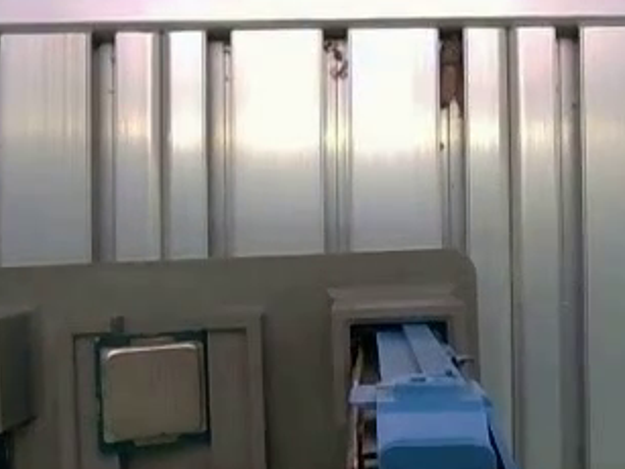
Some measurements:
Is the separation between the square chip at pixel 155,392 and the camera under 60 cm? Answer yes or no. yes
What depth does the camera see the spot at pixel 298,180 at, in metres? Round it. 0.28 m
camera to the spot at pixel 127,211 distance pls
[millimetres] 283 mm
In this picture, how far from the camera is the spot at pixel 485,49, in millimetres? 275 mm
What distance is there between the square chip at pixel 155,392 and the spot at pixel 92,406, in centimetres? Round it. 2 cm
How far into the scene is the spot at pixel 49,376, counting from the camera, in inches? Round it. 11 in
